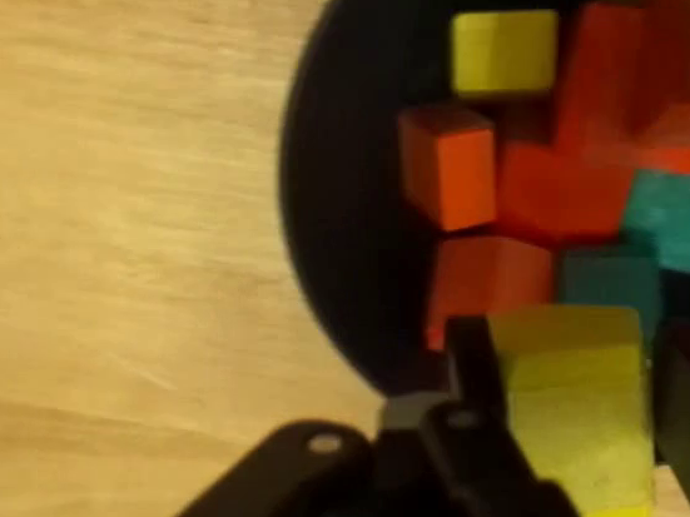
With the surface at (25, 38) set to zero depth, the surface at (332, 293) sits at -48 mm.
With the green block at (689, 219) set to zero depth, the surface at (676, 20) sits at -44 mm.
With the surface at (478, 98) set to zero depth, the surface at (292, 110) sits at -33 mm.
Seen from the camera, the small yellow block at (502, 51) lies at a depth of 236 mm.
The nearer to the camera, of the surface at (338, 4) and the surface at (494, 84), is the surface at (338, 4).
